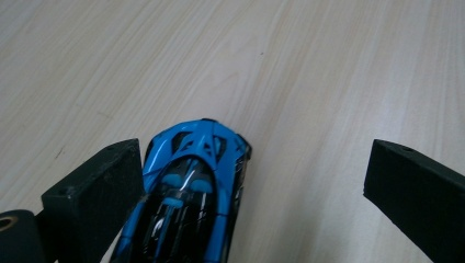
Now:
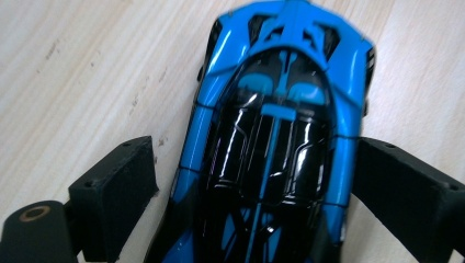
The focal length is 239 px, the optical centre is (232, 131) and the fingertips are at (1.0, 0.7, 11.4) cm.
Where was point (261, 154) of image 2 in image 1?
[160, 231]
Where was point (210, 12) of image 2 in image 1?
[160, 124]
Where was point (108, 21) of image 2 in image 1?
[96, 131]
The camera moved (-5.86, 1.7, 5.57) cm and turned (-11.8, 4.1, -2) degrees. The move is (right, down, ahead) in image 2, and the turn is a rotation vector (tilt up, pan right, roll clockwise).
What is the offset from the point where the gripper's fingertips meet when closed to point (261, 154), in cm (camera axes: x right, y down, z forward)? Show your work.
In image 1: (160, 231)
Lens distortion: small
Without the rotation = (160, 231) rotated by (11.8, -4.1, 2) degrees = (143, 176)
Disparity in x = 143 - 261 = -118 px
Pixels from centre = 143 - 232 = -89 px
Depth = (focal length × move right - pixels from centre × move ahead) / disparity = (239 × (-5.86) - (-89) × 5.57) / (-118) = (-1400.54 - (-495.73)) / (-118) = -904.81 / (-118) = 7.7 cm
Right of the camera = (x - centre x) × depth / focal length = (261 - 232) × 7.7 / 239 = 0.9 cm
Down from the camera = (y - centre y) × depth / focal length = (154 - 131) × 7.7 / 239 = 0.7 cm
Offset = (right, down, depth) - fingertips = (0.9, 0.7, 7.7) - (1.0, 0.7, 11.4) = (-0.1, 0.0, -3.7) cm
If I closed now, would that point be between the fingertips? maybe
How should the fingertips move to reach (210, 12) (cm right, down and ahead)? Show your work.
In image 1: (160, 124)
Lens distortion: small
Without the rotation = (160, 124) rotated by (11.8, -4.1, 2) degrees = (140, 70)
Disparity in x = 140 - 210 = -70 px
Pixels from centre = 140 - 232 = -92 px
Depth = (focal length × move right - pixels from centre × move ahead) / disparity = (239 × (-5.86) - (-92) × 5.57) / (-70) = (-1400.54 - (-512.44)) / (-70) = -888.1 / (-70) = 12.7 cm
Right of the camera = (x - centre x) × depth / focal length = (210 - 232) × 12.7 / 239 = -1.2 cm
Down from the camera = (y - centre y) × depth / focal length = (12 - 131) × 12.7 / 239 = -6.3 cm
Offset = (right, down, depth) - fingertips = (-1.2, -6.3, 12.7) - (1.0, 0.7, 11.4) = (-2.2, -7.0, 1.3) cm
If I closed now, would that point be between the fingertips? no
